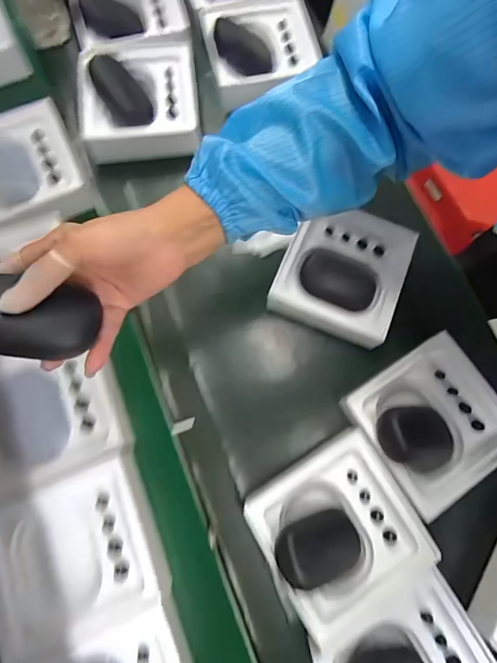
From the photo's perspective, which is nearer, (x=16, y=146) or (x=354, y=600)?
(x=354, y=600)

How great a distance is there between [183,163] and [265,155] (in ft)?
0.88

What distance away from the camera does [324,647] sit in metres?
0.37

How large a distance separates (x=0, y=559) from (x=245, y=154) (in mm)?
416

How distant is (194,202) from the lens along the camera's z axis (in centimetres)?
29.9

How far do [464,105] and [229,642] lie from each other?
2.080ft

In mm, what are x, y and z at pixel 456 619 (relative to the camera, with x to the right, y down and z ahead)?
(193, 261, 379)

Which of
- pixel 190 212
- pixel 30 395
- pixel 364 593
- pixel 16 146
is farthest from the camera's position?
pixel 16 146

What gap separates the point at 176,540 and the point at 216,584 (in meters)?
0.08

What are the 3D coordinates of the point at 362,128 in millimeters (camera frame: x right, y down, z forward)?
(91, -163, 303)

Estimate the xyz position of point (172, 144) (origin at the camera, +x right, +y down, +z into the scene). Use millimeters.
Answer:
(-92, -236, 496)

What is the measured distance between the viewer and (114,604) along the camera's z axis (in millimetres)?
387

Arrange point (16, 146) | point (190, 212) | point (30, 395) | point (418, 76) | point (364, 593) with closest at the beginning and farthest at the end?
1. point (418, 76)
2. point (190, 212)
3. point (364, 593)
4. point (30, 395)
5. point (16, 146)

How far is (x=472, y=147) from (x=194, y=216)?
0.710ft

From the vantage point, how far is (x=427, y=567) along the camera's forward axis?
1.268 ft

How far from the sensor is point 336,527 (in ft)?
1.31

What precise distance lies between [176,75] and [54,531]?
53.7cm

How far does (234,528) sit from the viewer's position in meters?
0.45

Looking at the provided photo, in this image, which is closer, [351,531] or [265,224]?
[265,224]

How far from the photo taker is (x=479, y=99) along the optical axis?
23.5 centimetres

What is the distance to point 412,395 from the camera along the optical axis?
437mm

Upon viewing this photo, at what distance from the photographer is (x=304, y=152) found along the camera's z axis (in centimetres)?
30.1
